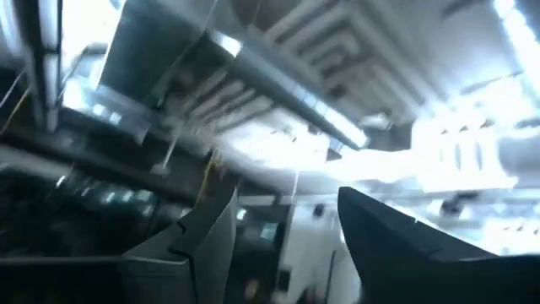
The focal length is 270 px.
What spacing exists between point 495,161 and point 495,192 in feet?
0.80

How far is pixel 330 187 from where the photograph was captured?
3454 millimetres

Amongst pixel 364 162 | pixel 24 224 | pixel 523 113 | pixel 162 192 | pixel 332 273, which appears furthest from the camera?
pixel 332 273

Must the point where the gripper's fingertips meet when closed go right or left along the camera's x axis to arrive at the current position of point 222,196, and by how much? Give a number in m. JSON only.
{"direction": "left", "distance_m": 0.026}

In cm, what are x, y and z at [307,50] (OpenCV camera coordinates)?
(24.9, -64.8, 176.2)

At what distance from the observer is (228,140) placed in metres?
3.13

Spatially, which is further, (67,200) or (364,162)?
(67,200)

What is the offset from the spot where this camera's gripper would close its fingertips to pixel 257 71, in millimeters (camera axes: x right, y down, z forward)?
(-75, -485, 1499)

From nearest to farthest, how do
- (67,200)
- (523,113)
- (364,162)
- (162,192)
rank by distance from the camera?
(523,113) < (364,162) < (67,200) < (162,192)

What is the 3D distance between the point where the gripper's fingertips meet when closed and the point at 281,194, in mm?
3878

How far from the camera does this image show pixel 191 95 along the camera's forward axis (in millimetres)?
2343

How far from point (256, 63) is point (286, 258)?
9.222ft

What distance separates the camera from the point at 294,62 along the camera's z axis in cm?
188.3

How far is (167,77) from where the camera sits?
1.81 m

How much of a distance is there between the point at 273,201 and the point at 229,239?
3846 mm

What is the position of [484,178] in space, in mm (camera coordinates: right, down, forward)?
(1727, 219, 2173)

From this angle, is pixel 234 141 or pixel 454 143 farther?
pixel 234 141

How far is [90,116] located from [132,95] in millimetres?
1152

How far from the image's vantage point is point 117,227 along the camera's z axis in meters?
3.37

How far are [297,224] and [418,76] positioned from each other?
2614 mm

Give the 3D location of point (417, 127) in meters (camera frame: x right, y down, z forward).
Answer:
(1.196, -0.187, 2.201)

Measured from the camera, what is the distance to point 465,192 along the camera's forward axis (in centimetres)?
229.8

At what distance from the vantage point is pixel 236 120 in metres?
2.64

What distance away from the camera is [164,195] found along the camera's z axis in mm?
3599

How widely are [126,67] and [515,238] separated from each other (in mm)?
3844

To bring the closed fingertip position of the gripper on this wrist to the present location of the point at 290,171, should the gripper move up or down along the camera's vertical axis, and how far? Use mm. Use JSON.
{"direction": "down", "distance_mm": 243}

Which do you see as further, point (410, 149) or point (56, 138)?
point (56, 138)
